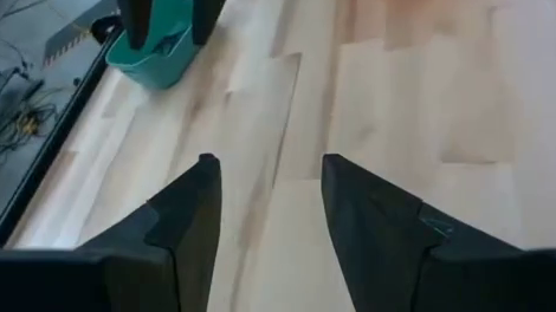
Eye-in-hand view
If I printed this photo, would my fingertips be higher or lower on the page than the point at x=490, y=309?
higher

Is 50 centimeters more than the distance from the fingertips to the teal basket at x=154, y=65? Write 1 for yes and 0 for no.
1

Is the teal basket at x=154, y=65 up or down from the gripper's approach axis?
down

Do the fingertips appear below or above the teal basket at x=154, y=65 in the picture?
below

